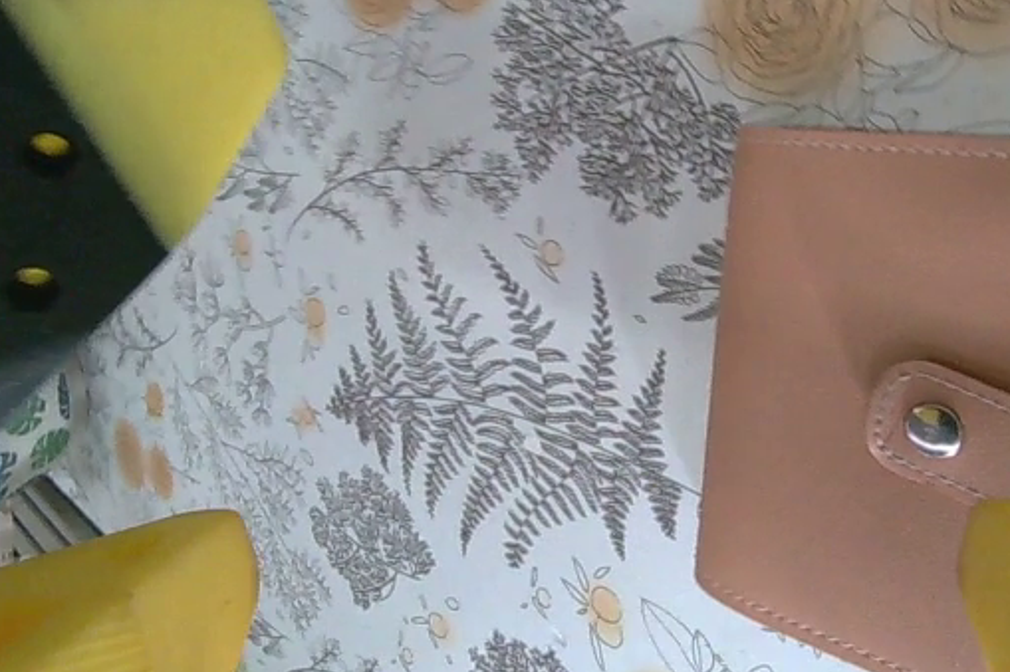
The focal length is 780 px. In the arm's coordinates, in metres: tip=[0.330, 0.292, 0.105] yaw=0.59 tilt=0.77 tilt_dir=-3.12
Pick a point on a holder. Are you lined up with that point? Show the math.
Holder: at (911, 371)
Spot straight below the gripper: (846, 412)
Error right in the image ≈ 0.013 m
Error up in the image ≈ 0.010 m
Image right, in the arm's axes = (cos(yaw), sin(yaw)) = (cos(0.59), sin(0.59)) = (0.831, 0.556)
Image up, in the arm's axes = (-sin(yaw), cos(yaw)) = (-0.556, 0.831)
Move = error right · image right + error up · image up = 0.013 · (0.831, 0.556) + 0.010 · (-0.556, 0.831) = (0.005, 0.016) m
Target = tip + move = (0.330, 0.292) + (0.005, 0.016) = (0.335, 0.308) m
Length of the move = √(0.005² + 0.016²) = 0.017 m
Lined up (within 0.02 m)? 0.017 < 0.02, so yes
